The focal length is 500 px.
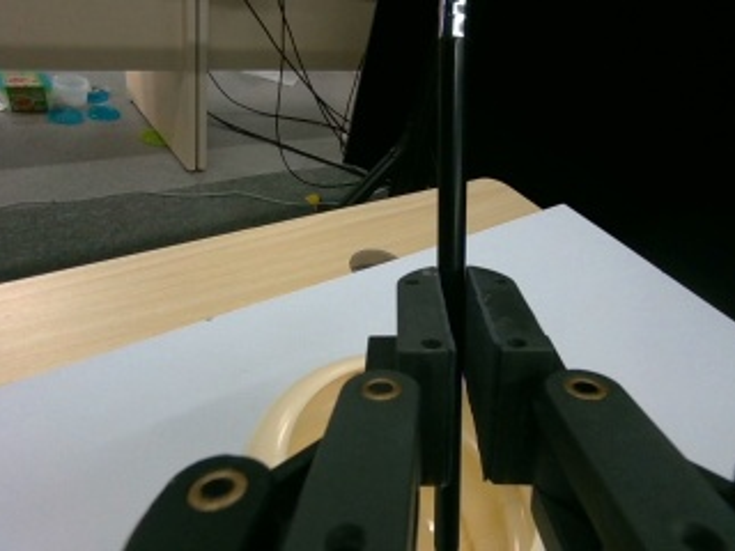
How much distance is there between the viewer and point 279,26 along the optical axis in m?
1.509

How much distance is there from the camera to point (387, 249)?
44.2 centimetres

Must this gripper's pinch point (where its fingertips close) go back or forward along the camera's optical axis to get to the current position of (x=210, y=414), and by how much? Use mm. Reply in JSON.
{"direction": "forward", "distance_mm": 153}

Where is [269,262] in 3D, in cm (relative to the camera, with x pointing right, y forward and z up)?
(-7.6, 40.0, 1.0)

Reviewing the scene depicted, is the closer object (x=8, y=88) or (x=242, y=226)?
(x=242, y=226)

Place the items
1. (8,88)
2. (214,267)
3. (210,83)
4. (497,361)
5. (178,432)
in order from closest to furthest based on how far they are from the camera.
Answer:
(497,361), (178,432), (214,267), (8,88), (210,83)

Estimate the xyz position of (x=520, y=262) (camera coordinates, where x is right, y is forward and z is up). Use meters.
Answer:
(0.134, 0.426, 0.011)

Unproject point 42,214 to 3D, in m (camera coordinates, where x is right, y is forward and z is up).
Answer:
(-0.865, 1.408, 0.163)

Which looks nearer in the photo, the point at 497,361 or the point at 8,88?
the point at 497,361

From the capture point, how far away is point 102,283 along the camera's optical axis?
351mm

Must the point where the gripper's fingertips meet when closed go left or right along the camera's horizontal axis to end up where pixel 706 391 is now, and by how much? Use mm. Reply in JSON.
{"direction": "right", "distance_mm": 229}

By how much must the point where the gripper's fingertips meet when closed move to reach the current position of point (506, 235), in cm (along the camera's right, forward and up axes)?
(11.1, 34.5, 4.5)

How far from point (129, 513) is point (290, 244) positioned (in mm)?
242

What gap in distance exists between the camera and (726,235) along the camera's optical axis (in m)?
0.749

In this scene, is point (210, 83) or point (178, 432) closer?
point (178, 432)

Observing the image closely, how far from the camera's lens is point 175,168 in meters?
1.700

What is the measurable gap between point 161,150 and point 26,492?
5.674 ft

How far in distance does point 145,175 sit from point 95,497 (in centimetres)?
158.2

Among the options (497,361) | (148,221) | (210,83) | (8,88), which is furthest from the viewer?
(210,83)

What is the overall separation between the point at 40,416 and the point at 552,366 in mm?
258

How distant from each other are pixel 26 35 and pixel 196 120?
0.434 m

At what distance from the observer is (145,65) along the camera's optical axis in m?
1.424

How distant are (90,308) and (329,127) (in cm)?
189.9

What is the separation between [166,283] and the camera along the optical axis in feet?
1.186

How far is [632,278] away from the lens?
43.9 centimetres

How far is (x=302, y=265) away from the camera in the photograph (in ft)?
1.330

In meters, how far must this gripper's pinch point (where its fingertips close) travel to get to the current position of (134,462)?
0.196
